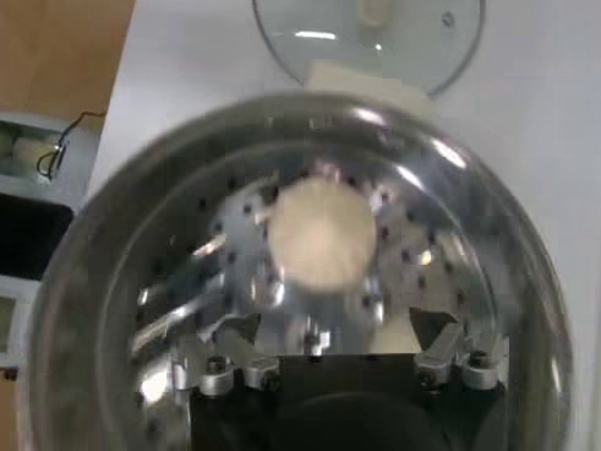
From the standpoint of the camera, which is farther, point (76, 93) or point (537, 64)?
point (76, 93)

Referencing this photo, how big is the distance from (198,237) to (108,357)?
0.325 feet

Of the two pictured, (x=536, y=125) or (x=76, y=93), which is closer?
(x=536, y=125)

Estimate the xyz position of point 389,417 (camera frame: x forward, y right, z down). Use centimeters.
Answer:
(12.8, 2.9, 6.2)

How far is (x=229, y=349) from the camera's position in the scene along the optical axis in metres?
0.164

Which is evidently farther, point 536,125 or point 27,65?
point 27,65

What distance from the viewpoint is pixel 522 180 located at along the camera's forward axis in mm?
469

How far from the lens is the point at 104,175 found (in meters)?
0.449

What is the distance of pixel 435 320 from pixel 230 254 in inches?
6.09

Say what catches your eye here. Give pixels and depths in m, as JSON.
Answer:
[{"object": "steamer", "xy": [103, 282], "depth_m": 0.264}]

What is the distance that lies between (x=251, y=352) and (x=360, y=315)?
0.463 ft

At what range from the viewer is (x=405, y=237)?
30.0 cm

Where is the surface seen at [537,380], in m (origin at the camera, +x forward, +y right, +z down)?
(0.229, 0.142, 0.093)

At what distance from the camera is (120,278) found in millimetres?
277

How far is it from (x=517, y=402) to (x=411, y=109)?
7.89 inches

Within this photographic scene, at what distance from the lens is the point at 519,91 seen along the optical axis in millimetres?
485

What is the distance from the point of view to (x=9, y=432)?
1094 millimetres

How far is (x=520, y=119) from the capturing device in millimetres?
480
